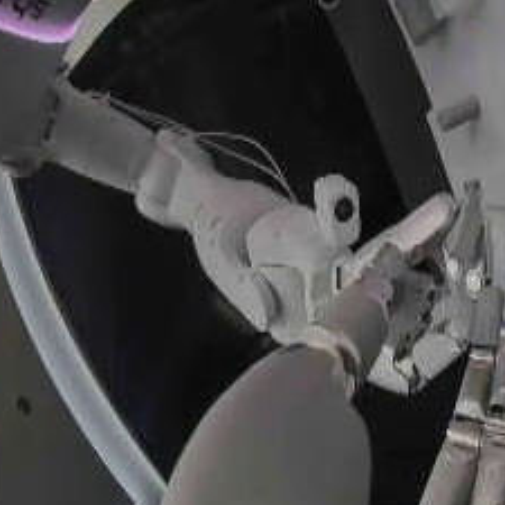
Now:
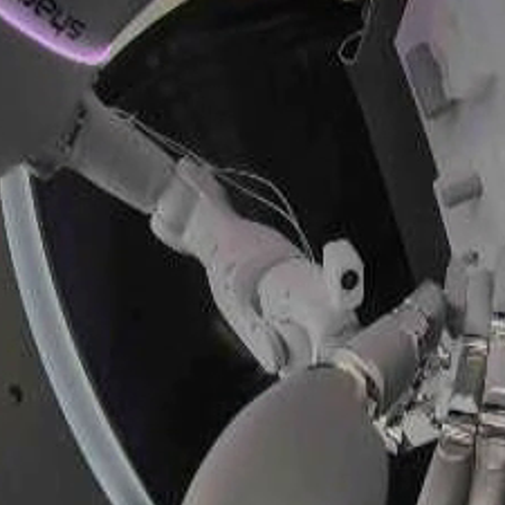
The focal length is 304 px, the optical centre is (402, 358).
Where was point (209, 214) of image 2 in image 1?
[193, 179]
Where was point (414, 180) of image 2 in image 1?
[405, 113]
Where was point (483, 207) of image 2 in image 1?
[483, 125]
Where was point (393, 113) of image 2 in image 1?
[380, 49]
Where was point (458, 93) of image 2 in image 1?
[449, 10]
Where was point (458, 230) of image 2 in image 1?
[457, 154]
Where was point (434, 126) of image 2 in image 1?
[423, 52]
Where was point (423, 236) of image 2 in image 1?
[420, 174]
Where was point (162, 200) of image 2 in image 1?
[144, 175]
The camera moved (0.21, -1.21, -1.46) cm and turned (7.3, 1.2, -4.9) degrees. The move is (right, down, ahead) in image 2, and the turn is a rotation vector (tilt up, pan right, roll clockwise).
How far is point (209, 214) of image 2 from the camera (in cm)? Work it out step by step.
Match in image 1: (193, 179)
Lens distortion: too large to triangulate
Depth ≈ 36.8 cm
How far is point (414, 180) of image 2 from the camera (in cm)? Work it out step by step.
Match in image 1: (405, 113)
Lens distortion: too large to triangulate
Depth ≈ 48.3 cm
